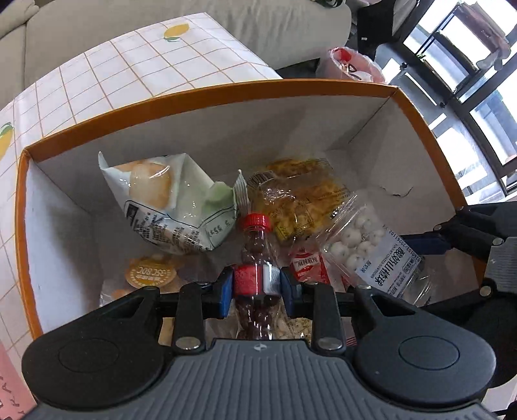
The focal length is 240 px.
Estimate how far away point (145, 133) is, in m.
0.139
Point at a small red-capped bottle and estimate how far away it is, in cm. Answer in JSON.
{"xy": [257, 274], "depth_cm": 12.7}
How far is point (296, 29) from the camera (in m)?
0.561
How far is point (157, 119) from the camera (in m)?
0.133
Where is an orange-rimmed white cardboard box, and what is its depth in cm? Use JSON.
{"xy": [388, 152], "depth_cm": 22.0}
